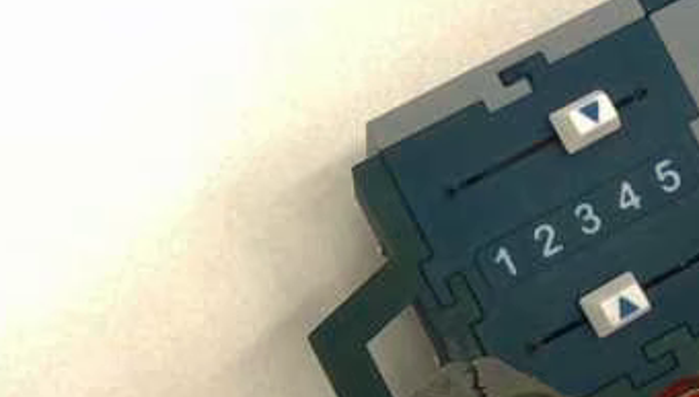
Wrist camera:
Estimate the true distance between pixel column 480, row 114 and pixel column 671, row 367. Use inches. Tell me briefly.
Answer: ~4.0 inches
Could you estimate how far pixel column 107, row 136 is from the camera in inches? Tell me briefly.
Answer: About 14.7 inches from the camera.
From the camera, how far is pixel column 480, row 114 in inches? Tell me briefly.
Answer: Close to 11.3 inches.
